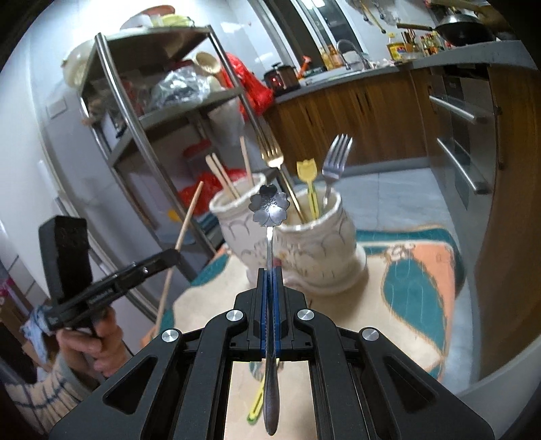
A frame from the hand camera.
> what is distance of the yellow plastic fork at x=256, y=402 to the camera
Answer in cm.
~16.3 cm.
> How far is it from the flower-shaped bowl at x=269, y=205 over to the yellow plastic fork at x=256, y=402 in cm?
~20.7 cm.
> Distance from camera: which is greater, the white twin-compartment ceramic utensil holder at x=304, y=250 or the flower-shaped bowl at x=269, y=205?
The white twin-compartment ceramic utensil holder.
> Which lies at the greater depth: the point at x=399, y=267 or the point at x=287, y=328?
The point at x=399, y=267.
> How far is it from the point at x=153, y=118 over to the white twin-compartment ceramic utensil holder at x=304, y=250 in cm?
~56.0 cm.
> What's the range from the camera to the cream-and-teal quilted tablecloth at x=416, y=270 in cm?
~21.7 cm.
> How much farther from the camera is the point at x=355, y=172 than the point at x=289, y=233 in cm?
~133.0 cm.
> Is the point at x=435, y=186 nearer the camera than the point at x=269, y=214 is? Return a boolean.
False
